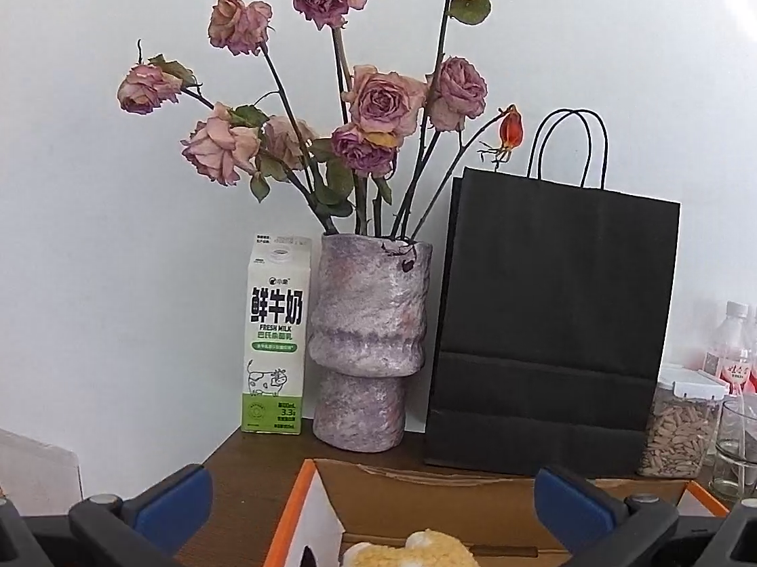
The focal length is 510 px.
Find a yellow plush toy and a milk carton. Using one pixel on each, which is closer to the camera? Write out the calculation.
Yellow plush toy: at (413, 565), depth ≈ 27.2 cm
Milk carton: at (277, 338), depth ≈ 57.3 cm
Comparison: 27.2 < 57.3
Answer: yellow plush toy
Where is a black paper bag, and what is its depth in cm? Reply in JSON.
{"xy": [555, 331], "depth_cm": 52.4}
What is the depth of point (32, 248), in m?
0.699
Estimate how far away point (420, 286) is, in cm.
54.7
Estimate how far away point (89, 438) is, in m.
0.748
